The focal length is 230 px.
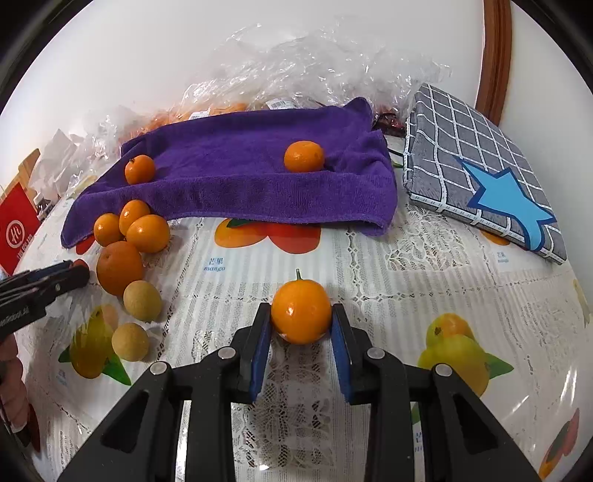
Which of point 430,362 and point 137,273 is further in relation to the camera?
point 137,273

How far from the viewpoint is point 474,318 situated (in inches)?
4.73

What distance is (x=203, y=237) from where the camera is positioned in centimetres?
17.2

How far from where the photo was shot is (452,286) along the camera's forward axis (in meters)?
0.137

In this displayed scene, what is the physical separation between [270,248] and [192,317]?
0.237 ft

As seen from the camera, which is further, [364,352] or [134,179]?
[134,179]

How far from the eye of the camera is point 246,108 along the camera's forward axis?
34.3cm

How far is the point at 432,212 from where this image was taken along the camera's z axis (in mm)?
186

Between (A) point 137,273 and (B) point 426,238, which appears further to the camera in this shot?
(B) point 426,238

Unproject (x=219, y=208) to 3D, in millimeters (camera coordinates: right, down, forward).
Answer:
(-66, -36, 177)

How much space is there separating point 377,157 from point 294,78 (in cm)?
27.1

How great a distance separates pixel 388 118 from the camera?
300mm

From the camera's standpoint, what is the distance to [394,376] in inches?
2.37

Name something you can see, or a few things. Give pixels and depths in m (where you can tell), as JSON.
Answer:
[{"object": "stemmed kumquat", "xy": [301, 312], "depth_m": 0.099}, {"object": "towel", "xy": [241, 178], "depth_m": 0.162}, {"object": "blue star", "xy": [507, 194]}, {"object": "red box", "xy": [17, 226]}]

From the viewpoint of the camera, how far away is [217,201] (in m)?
0.173

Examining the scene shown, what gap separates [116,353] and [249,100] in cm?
42.8

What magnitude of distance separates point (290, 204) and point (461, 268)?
14.3cm

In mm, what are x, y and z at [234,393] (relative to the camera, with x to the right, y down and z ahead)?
(-21, 45, 61)
